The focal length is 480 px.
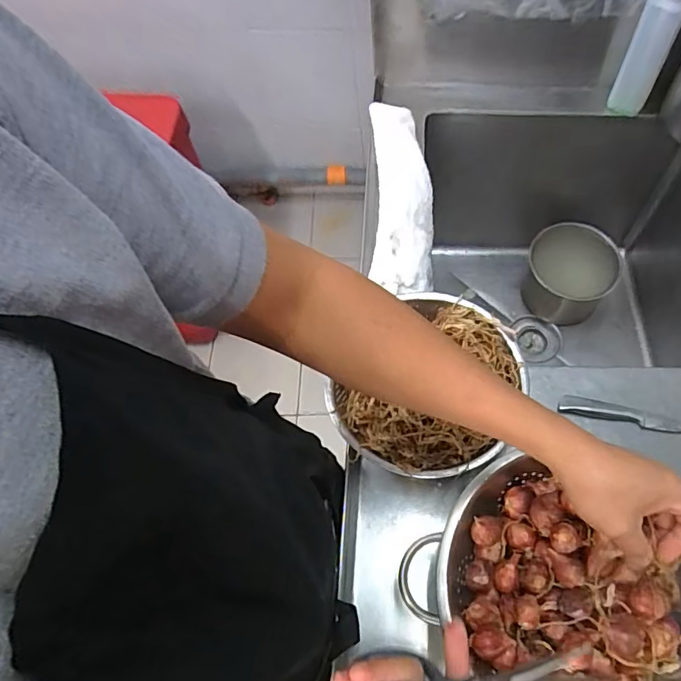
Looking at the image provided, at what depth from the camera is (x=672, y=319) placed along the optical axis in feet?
3.354

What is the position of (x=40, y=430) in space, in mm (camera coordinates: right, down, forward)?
(-102, 33, 187)

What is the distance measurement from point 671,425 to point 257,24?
5.196ft

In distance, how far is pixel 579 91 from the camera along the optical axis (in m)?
0.878

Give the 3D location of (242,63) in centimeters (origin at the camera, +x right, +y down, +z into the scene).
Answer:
(-27.6, -85.0, 168.1)

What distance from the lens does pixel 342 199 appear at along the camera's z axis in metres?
1.838

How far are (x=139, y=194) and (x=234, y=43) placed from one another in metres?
1.620

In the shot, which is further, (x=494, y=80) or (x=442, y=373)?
(x=494, y=80)

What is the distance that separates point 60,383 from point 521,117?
2.883 ft

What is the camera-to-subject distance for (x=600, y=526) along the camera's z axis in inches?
12.92

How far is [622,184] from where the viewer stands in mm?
929

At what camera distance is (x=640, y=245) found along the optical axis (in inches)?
41.63

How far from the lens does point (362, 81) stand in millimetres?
1612

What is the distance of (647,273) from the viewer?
1.087 metres

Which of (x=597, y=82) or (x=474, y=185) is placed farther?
(x=474, y=185)

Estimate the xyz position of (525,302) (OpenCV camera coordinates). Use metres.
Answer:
(0.431, -0.084, 1.065)

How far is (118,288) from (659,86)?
980 mm

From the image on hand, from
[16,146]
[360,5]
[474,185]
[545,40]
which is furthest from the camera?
[360,5]

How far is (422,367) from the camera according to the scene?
343mm

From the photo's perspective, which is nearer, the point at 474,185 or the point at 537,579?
the point at 537,579

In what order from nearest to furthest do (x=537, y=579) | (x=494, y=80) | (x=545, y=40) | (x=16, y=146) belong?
(x=16, y=146) < (x=537, y=579) < (x=545, y=40) < (x=494, y=80)

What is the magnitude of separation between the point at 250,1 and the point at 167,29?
0.274 m

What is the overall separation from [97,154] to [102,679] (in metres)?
0.218
